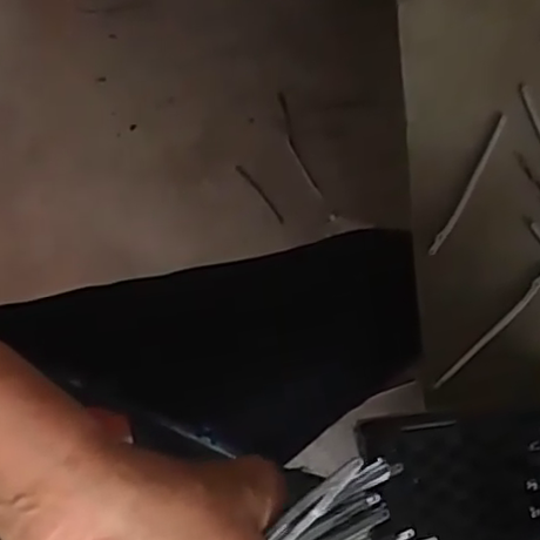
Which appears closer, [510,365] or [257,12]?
[510,365]

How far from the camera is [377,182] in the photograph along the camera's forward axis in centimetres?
103.6

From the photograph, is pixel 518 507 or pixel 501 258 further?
pixel 501 258

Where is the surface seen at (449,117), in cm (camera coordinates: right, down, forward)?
(11.6, -9.8, 48.5)

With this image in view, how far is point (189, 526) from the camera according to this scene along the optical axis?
271 mm

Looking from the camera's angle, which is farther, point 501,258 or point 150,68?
point 150,68

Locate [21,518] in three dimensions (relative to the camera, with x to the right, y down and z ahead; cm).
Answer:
(-8.9, 9.0, 27.2)

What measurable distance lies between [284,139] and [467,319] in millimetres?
651

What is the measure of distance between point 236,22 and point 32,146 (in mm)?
336

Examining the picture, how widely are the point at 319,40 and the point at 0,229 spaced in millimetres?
519

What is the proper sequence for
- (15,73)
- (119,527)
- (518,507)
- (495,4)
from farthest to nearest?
(15,73), (495,4), (518,507), (119,527)

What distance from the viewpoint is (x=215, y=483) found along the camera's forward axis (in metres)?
0.291

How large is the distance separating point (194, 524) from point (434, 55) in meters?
0.350

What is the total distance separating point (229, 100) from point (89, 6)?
23.9cm

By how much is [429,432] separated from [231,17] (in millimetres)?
871

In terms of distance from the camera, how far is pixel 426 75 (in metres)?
0.491

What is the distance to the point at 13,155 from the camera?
3.441ft

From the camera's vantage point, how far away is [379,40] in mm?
1056

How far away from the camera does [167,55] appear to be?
3.537 feet

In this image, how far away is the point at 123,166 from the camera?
1054mm

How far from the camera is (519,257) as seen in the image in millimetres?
460

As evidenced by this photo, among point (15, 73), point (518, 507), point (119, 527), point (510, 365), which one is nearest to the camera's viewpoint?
point (119, 527)

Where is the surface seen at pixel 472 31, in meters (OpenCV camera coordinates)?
(0.135, -0.159, 0.500)
